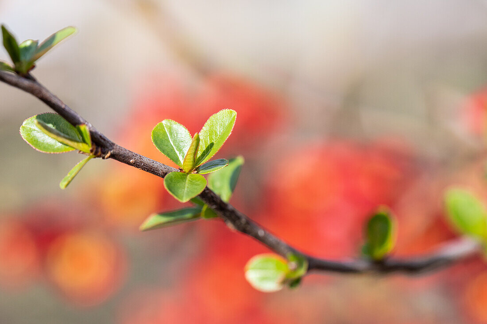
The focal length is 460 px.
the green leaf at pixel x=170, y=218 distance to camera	4.7 inches
